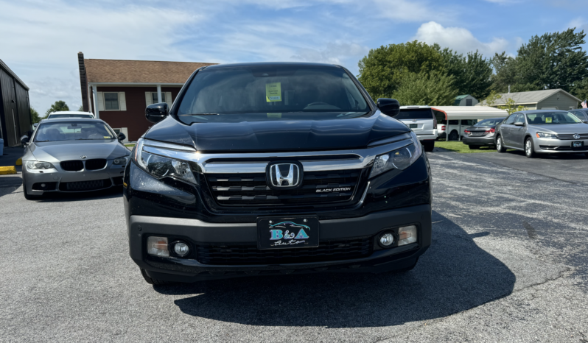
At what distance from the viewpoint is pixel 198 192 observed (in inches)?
95.6

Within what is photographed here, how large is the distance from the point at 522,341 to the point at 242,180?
68.7 inches

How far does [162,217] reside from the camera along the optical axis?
2.48m

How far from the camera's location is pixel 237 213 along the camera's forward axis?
240 centimetres

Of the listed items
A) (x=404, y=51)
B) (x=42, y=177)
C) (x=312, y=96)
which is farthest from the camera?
(x=404, y=51)

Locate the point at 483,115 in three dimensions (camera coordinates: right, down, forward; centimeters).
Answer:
(1643, -490, 3738)

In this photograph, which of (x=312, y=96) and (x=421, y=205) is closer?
(x=421, y=205)

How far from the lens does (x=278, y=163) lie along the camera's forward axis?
242cm

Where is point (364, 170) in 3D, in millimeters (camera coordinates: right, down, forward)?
(411, -6, 2510)

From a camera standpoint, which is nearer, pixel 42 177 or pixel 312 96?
pixel 312 96

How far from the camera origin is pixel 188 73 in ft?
116

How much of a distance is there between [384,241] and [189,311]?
4.35ft

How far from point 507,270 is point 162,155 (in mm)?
2747

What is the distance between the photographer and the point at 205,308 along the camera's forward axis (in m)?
2.81

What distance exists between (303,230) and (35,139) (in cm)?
752

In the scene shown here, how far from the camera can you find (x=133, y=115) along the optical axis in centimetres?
3356

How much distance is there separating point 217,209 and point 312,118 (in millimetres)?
1001

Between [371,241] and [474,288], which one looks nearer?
[371,241]

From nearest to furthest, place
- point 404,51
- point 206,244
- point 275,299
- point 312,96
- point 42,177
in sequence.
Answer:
point 206,244, point 275,299, point 312,96, point 42,177, point 404,51

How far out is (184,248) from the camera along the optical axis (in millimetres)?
2512

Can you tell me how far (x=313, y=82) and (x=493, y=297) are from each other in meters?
2.27

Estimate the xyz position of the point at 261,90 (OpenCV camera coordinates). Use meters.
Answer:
(-0.29, -0.71, 3.75)

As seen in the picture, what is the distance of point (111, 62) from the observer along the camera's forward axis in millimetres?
35219
